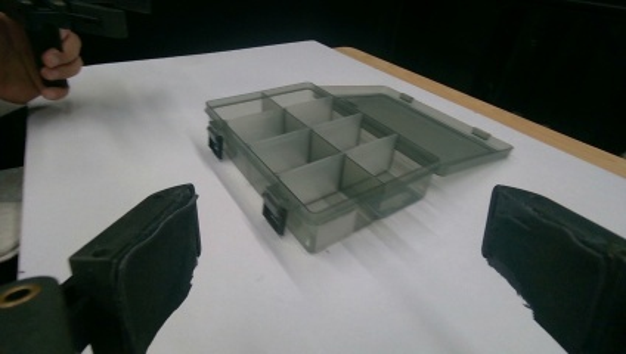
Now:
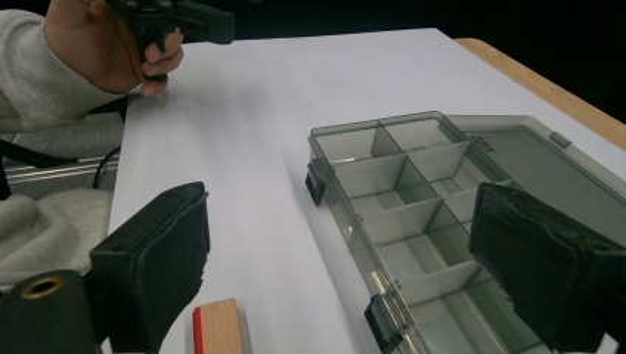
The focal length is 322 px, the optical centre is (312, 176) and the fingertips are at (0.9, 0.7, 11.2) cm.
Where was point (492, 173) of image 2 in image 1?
[358, 118]
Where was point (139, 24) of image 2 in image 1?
[35, 20]
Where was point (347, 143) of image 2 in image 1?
[240, 111]
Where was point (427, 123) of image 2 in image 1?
[303, 93]
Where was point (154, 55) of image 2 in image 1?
[53, 59]
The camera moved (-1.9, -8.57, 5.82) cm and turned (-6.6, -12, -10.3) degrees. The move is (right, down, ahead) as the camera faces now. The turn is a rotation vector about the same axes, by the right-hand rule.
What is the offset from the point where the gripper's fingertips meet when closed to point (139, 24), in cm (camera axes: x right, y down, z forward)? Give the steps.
In image 1: (35, 20)
Lens distortion: small
With the camera's turn undone = (35, 20) rotated by (6.6, 12, 10.3) degrees = (153, -43)
Disparity in y = -43 − 24 = -67 px
Pixels from centre = -43 − 176 = -219 px
Depth = (focal length × move down − pixels from centre × move ahead) / disparity = (322 × (-8.57) − (-219) × 5.82) / (-67) = (-2759.54 − (-1274.58)) / (-67) = -1484.96 / (-67) = 22.2 cm
Right of the camera ≈ -12.1 cm
Down from the camera ≈ -10.6 cm
Offset = (right, down, depth) − fingertips = (-12.1, -10.6, 22.2) − (0.9, 0.7, 11.2) = (-13.0, -11.3, 11.0) cm
Would the fingertips close on that exact spot? no
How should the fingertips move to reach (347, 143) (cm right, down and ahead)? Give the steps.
In image 1: (240, 111)
Lens distortion: small
With the camera's turn undone = (240, 111) rotated by (6.6, 12, 10.3) degrees = (323, 67)
Disparity in y = 67 − 143 = -76 px
Pixels from centre = 67 − 176 = -109 px
Depth = (focal length × move down − pixels from centre × move ahead) / disparity = (322 × (-8.57) − (-109) × 5.82) / (-76) = (-2759.54 − (-634.38)) / (-76) = -2125.16 / (-76) = 28.0 cm
Right of the camera = (x − centre x) × depth / focal length = (347 − 312) × 28.0 / 322 = 3.0 cm
Down from the camera = (y − centre y) × depth / focal length = (143 − 176) × 28.0 / 322 = -2.9 cm
Offset = (right, down, depth) − fingertips = (3.0, -2.9, 28.0) − (0.9, 0.7, 11.2) = (2.1, -3.6, 16.8) cm
Would the fingertips close on that exact spot? no
